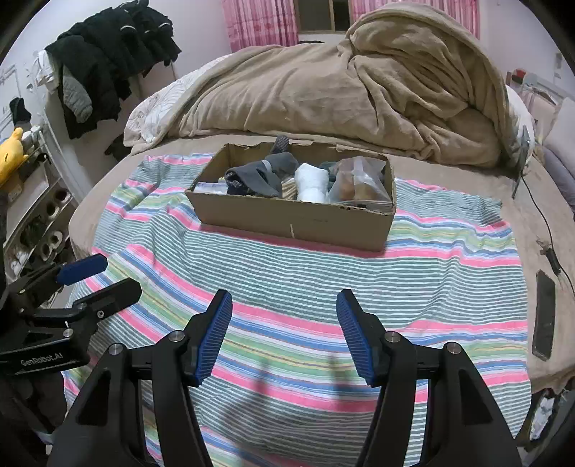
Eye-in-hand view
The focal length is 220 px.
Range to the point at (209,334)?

0.082 m.

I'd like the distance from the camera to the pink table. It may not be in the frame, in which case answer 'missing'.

missing

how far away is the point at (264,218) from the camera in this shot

0.259 m.

